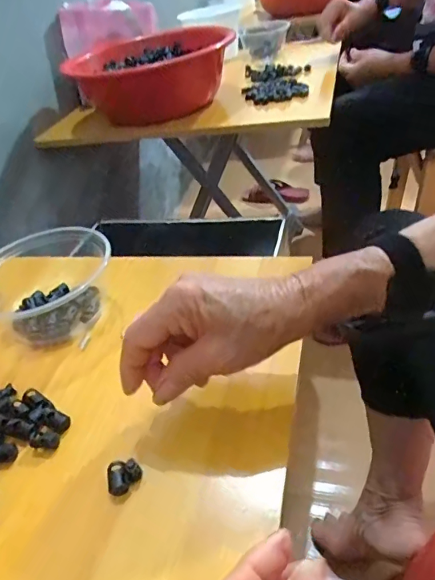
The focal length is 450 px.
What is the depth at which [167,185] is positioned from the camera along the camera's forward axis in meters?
1.59

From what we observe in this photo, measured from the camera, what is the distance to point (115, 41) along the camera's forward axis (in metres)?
1.03

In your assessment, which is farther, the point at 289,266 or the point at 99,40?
the point at 99,40

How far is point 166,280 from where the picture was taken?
0.48m

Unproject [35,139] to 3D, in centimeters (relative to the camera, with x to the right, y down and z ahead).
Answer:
(-37.2, -30.7, 92.8)

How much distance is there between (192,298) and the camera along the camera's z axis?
28.5 cm

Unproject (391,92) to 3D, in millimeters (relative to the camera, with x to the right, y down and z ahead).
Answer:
(337, -381, 878)

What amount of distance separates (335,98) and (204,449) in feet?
2.64

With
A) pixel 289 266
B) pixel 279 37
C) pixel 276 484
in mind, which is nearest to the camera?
pixel 276 484

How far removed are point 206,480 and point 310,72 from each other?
0.95m

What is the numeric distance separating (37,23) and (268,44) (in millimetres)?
1484

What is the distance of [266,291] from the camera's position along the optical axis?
29.1 centimetres

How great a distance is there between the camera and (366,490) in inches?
24.73

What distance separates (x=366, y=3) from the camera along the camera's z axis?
95.4 centimetres

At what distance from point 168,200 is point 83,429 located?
1.36m

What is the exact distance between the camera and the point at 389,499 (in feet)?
1.98

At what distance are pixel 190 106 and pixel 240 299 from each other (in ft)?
2.42

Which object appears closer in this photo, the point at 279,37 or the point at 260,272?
the point at 260,272

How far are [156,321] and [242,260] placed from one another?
8.43 inches

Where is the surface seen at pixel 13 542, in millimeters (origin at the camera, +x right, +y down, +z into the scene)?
(-128, 159, 286)

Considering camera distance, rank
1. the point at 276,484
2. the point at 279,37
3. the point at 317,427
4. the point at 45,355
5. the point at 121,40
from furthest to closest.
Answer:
the point at 279,37 > the point at 121,40 > the point at 317,427 > the point at 45,355 > the point at 276,484

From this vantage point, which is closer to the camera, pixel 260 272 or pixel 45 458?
pixel 45 458

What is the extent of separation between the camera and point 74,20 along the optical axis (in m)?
0.98
